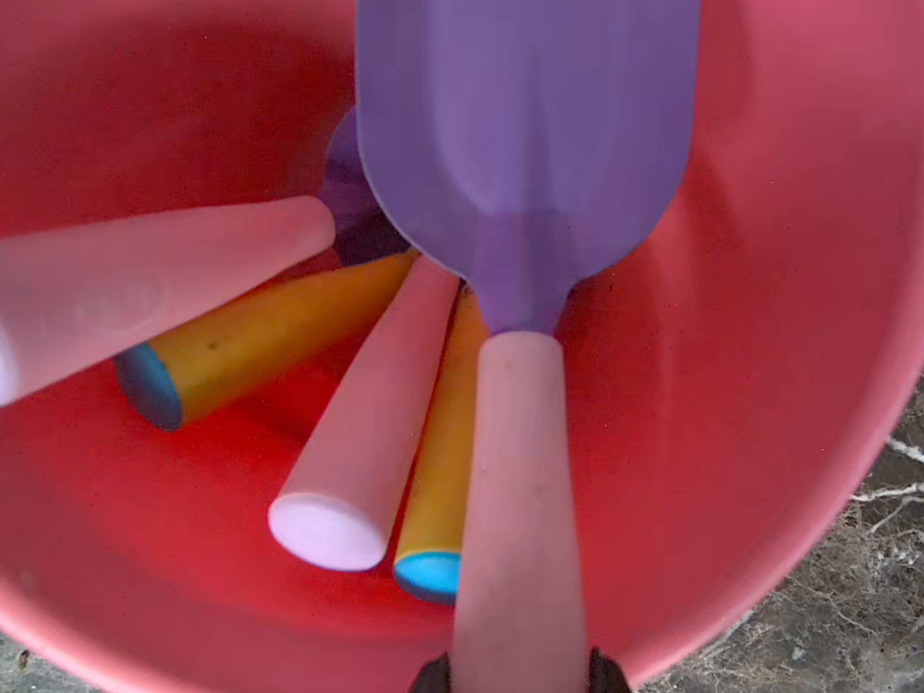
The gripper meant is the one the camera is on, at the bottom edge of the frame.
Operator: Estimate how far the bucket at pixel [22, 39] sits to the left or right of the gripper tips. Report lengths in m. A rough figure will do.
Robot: Left by 0.10 meters
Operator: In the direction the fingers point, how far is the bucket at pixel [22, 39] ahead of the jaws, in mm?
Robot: 62 millimeters
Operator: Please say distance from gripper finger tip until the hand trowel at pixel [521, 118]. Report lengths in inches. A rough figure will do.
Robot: 4 inches
